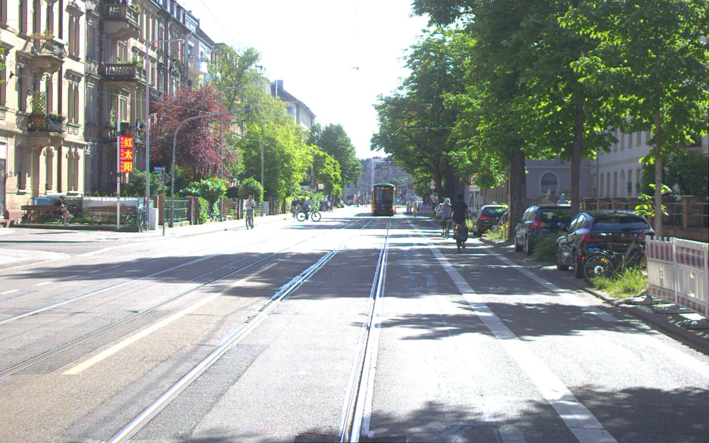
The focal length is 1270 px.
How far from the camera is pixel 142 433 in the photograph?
27.1 ft

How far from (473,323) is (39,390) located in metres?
7.14

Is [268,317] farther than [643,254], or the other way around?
[643,254]

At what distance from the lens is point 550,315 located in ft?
58.0

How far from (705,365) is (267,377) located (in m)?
4.68

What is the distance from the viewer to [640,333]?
15.8m

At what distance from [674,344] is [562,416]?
19.7 feet

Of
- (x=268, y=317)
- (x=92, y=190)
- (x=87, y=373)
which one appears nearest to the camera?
(x=87, y=373)

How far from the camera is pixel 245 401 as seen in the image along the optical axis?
9669 mm

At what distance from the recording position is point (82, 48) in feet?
223

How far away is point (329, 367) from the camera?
37.3ft

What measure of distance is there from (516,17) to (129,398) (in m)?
25.2

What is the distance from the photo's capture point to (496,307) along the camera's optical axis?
18.6 metres

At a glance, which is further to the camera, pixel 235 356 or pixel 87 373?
pixel 235 356

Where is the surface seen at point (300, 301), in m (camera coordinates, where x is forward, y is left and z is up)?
(19.07, 0.78, -1.26)

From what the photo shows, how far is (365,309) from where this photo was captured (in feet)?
57.5

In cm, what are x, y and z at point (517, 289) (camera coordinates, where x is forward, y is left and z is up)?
(2229, -291, -128)

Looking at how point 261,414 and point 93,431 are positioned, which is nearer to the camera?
point 93,431

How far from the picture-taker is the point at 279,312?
17107 millimetres

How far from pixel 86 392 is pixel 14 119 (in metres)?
47.7

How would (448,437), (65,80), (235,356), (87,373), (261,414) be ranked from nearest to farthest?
(448,437) < (261,414) < (87,373) < (235,356) < (65,80)

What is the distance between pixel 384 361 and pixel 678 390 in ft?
8.83

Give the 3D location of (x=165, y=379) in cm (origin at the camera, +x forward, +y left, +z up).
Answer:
(1068, 158, -136)
